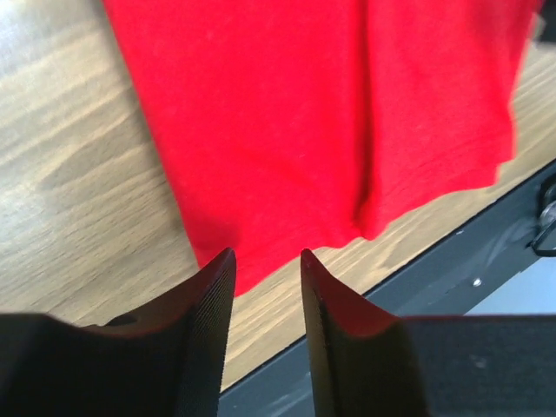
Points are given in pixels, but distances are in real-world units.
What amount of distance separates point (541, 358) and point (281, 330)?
216mm

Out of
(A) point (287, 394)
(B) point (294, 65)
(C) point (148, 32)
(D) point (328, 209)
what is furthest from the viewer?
(A) point (287, 394)

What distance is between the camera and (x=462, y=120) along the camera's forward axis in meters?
0.211

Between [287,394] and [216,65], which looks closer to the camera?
[216,65]

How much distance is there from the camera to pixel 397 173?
0.205 metres

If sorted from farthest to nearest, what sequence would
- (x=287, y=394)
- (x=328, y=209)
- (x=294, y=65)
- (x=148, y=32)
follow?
(x=287, y=394) > (x=328, y=209) > (x=294, y=65) > (x=148, y=32)

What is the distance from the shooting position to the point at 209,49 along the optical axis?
5.16 inches

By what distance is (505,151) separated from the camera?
9.12 inches

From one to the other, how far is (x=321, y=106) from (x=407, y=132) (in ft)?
0.204

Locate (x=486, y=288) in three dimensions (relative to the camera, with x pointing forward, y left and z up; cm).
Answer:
(35.0, -21.4, -7.9)

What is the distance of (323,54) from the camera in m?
0.153

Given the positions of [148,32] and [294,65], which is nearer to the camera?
[148,32]

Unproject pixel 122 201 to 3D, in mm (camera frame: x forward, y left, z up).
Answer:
(145, 68, 5)

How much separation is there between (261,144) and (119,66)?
2.59 inches

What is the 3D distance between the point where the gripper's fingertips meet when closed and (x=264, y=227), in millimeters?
34

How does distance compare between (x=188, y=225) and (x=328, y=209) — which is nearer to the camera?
(x=188, y=225)

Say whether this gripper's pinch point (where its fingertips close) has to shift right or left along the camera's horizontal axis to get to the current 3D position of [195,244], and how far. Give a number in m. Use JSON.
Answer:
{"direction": "left", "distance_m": 0.035}

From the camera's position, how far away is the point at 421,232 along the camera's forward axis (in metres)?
0.256

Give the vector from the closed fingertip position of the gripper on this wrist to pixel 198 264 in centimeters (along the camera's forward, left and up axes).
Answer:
(2.5, 3.5, -0.8)

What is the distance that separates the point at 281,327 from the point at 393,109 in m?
0.156

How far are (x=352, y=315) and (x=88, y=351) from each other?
53 mm

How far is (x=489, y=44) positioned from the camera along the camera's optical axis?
19.4 centimetres

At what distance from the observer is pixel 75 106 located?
0.122m

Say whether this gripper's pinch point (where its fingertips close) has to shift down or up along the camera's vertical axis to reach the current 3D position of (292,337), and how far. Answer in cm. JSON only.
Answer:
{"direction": "down", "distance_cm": 7.1}

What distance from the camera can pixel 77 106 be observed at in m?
0.122

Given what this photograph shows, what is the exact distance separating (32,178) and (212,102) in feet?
0.244

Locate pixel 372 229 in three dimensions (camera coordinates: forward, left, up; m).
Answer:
(0.204, -0.055, -0.010)
